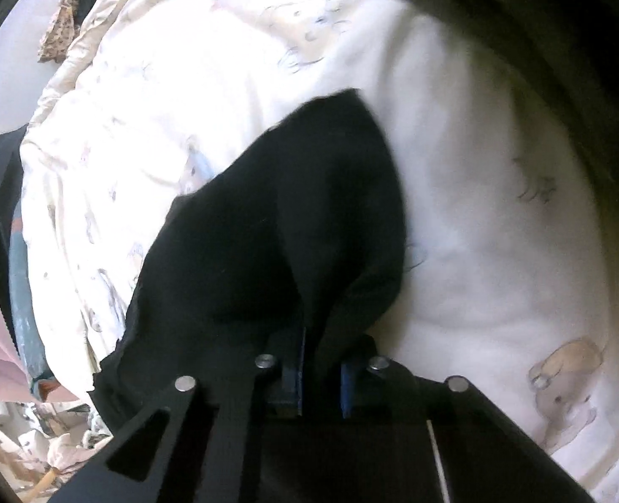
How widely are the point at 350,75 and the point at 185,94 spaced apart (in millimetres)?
122

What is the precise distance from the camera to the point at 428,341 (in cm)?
9.3

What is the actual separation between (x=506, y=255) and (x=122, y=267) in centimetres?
30.2

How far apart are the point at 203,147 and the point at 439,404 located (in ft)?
0.554

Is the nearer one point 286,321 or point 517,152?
point 517,152

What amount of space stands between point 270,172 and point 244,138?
0.033 m

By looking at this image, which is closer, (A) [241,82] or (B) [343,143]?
(B) [343,143]

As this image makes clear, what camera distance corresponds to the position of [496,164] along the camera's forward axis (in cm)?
7.1

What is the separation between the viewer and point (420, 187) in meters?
0.088

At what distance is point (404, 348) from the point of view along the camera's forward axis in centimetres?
9.9

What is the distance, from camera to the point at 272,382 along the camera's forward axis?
3.01 inches

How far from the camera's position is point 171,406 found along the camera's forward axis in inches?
2.30

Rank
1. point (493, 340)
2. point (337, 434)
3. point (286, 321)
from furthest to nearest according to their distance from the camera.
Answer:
point (286, 321) > point (493, 340) > point (337, 434)

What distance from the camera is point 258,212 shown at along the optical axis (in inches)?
4.43

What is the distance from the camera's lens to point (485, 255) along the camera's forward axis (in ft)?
0.258

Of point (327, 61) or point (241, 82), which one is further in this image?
point (241, 82)

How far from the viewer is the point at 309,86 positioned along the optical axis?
0.335 feet

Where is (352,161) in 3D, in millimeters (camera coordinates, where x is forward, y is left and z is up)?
(93, -16, 34)

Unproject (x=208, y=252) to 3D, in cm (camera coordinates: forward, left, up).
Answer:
(11.9, 4.9, -0.1)

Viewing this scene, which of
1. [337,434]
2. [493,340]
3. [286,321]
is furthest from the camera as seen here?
[286,321]

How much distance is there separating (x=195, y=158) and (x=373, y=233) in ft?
0.389

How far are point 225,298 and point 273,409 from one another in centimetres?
6.4

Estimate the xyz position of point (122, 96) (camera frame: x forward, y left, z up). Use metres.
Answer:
(0.202, 0.219, 0.177)
